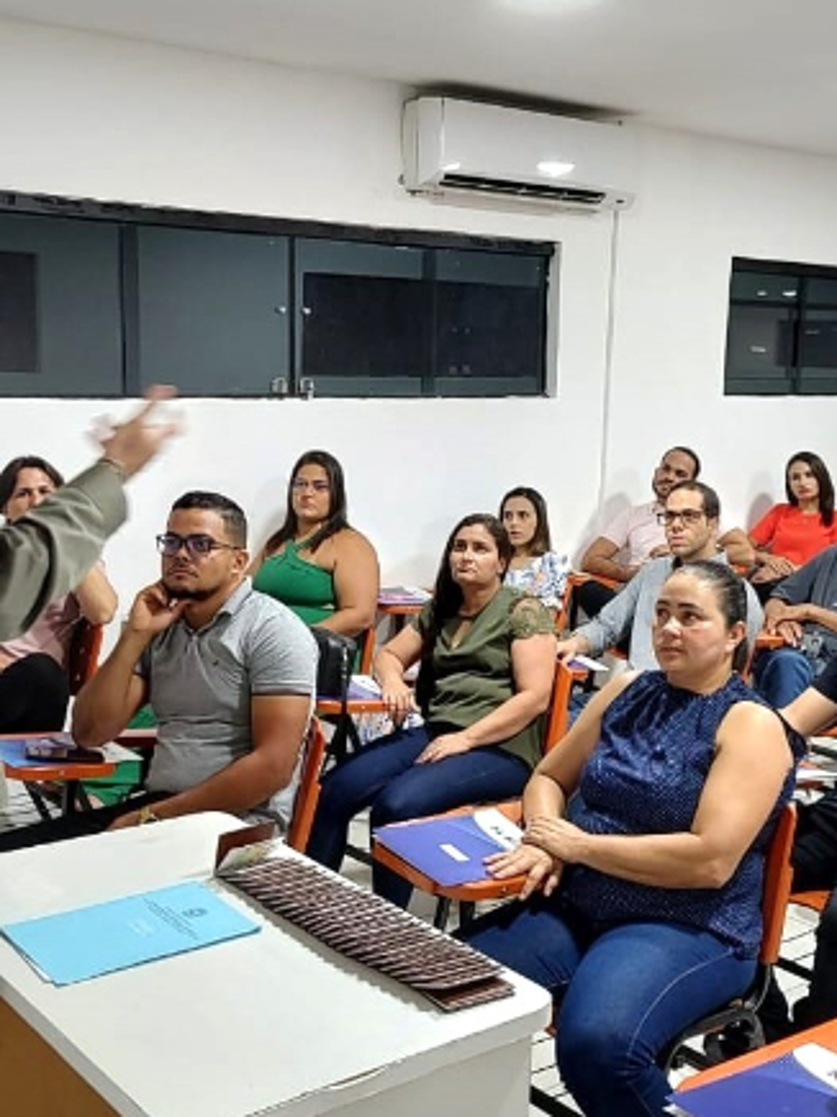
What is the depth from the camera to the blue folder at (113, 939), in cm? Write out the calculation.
Edges: (24, 959), (241, 906)
Actual span across the view ≈ 29.2 cm
Span in the image = √((241 − 24)² + (959 − 906)²) = 223 px
Focal length ≈ 1300 px
Depth = focal length × actual span / span in the image = 1300 × 29.2 / 223 = 170.2 cm
